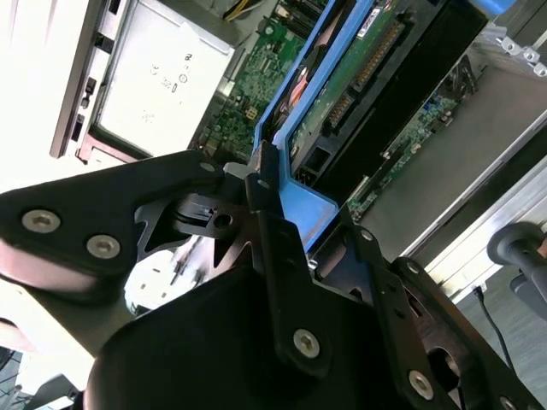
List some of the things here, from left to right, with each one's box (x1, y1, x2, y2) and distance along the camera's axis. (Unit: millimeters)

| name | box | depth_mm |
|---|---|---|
| green circuit board | [201, 19, 304, 161] | 383 |
| green circuit board | [289, 0, 404, 157] | 112 |
| green circuit board | [348, 94, 457, 222] | 414 |

